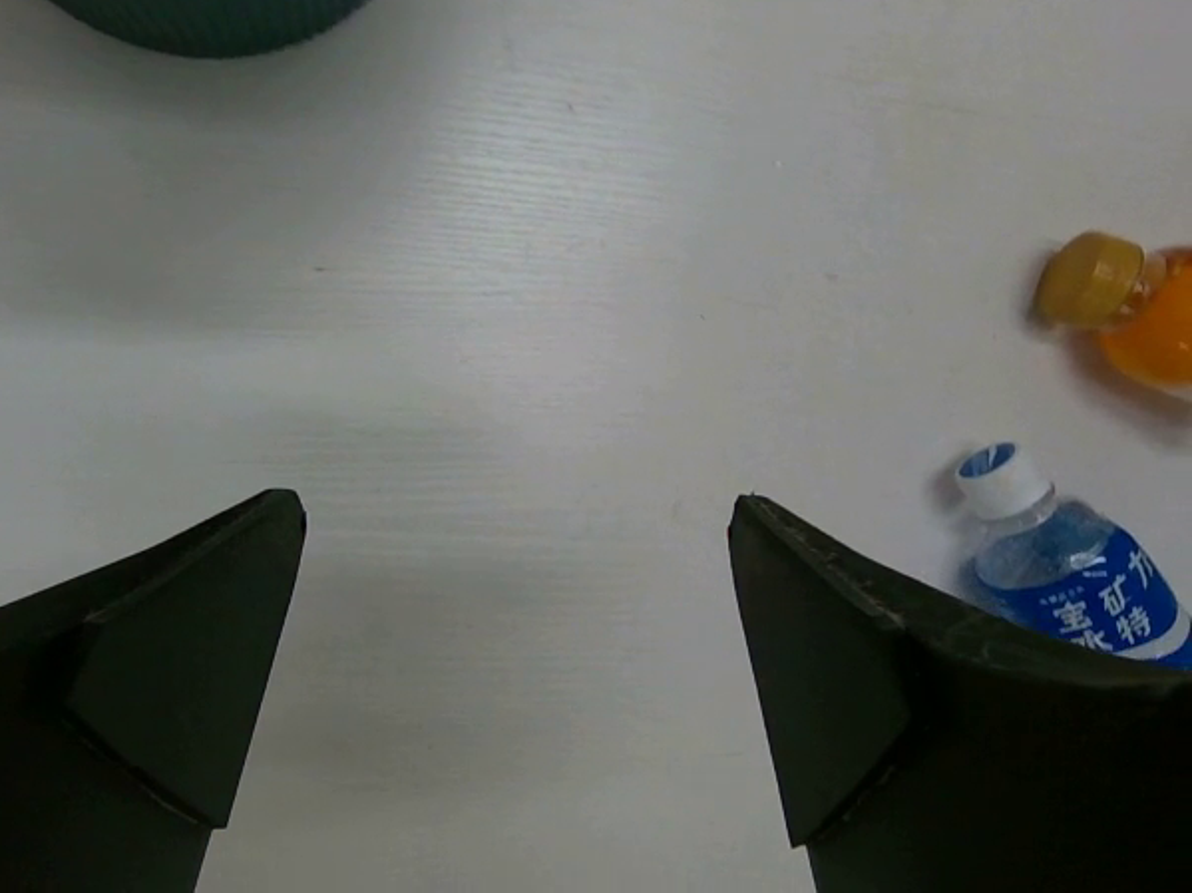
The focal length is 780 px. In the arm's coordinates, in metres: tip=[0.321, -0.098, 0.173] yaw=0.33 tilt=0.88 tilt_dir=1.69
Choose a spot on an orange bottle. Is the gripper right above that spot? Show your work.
Orange bottle: pixel (1119, 291)
Where the gripper would land: (430, 455)
Error right in the image: about 0.284 m
Error up in the image: about 0.069 m
Image right, in the arm's axes = (cos(yaw), sin(yaw)) = (cos(0.33), sin(0.33)) = (0.946, 0.324)
Image up, in the arm's axes = (-sin(yaw), cos(yaw)) = (-0.324, 0.946)
Move = error right * image right + error up * image up = 0.284 * (0.946, 0.324) + 0.069 * (-0.324, 0.946) = (0.246, 0.157) m
Goal = tip + move = (0.321, -0.098) + (0.246, 0.157) = (0.567, 0.059) m
Length of the move = sqrt(0.246^2 + 0.157^2) = 0.292 m
Lined up (within 0.02 m)? 0.292 >= 0.02, so no
